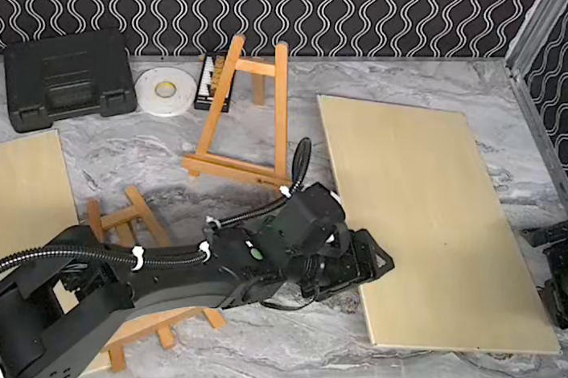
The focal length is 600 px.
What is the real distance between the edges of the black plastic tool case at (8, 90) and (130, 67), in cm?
23.1
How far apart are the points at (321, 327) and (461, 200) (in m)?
0.347
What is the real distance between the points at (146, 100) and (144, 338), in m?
0.451
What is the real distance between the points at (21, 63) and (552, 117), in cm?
102.7
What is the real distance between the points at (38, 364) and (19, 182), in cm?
60.7
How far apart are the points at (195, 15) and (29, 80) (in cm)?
34.3
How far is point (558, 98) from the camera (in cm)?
114.0
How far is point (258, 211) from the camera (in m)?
0.705
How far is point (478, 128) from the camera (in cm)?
113.0
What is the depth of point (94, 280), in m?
0.526
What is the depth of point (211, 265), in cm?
60.4
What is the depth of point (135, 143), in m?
1.101
